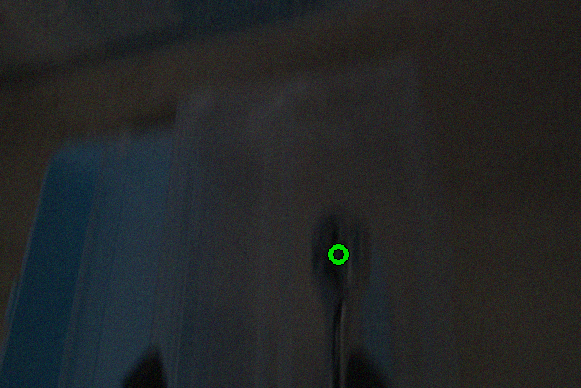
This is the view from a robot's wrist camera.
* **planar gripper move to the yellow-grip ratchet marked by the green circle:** Right 4 cm, up 1 cm.
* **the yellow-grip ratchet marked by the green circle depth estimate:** 13 cm.
